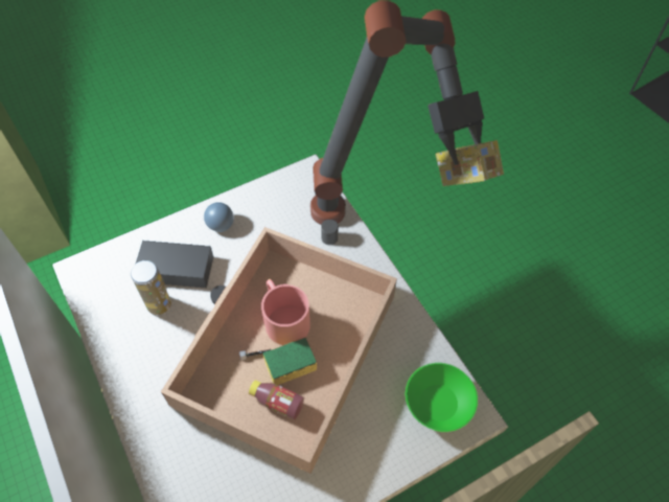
The nearer to the camera, of the point at (580, 228) and the box located at (470, 164), is the box located at (470, 164).
For the point at (625, 306) versus the bowl located at (441, 396), closer to the camera is the bowl located at (441, 396).
Between the point at (580, 228) and the bowl located at (441, 396), the distance is 1.39 m.
The camera is separated from the mug located at (285, 312) by 1.37 m.
